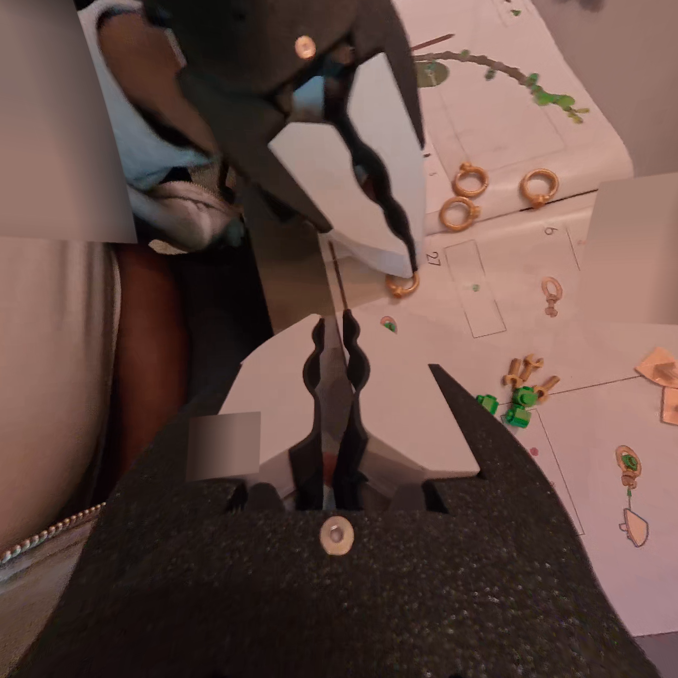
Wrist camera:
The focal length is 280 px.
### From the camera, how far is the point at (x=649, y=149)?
15.7 centimetres.

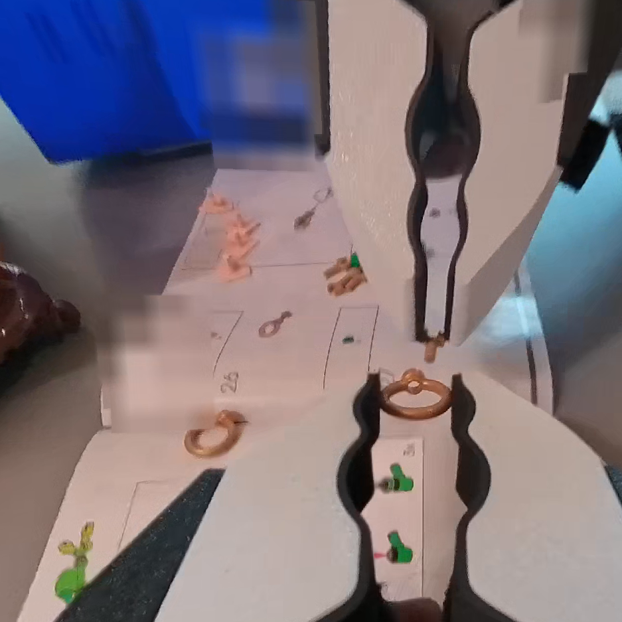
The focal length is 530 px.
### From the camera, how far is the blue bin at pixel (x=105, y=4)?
31.9 centimetres.

